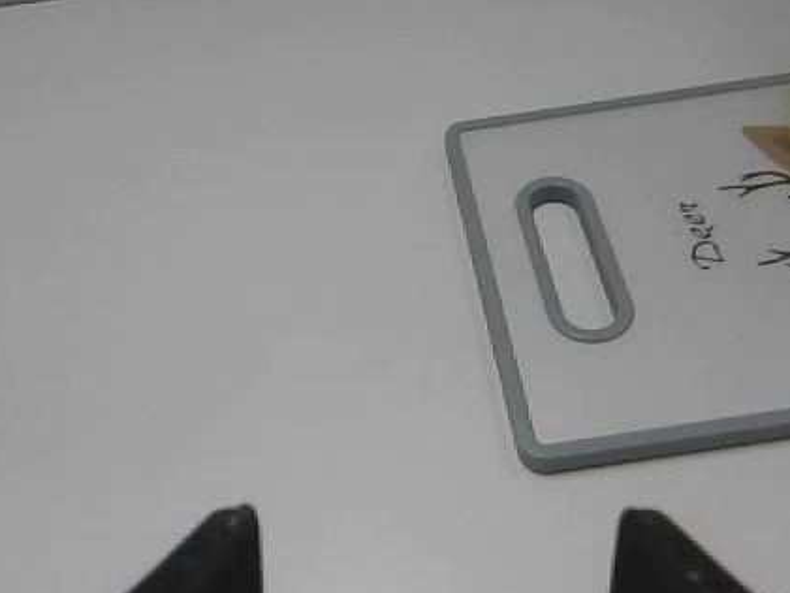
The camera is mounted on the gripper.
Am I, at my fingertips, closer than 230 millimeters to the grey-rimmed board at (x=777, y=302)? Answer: no
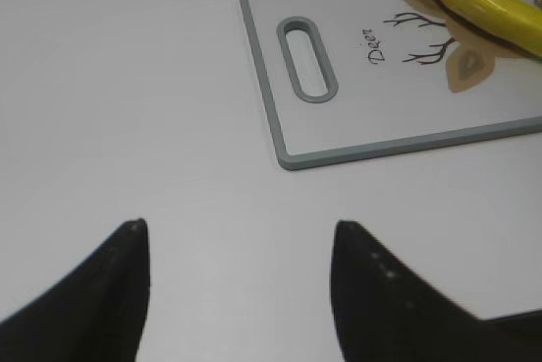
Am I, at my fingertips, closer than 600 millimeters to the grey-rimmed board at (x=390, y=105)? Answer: yes
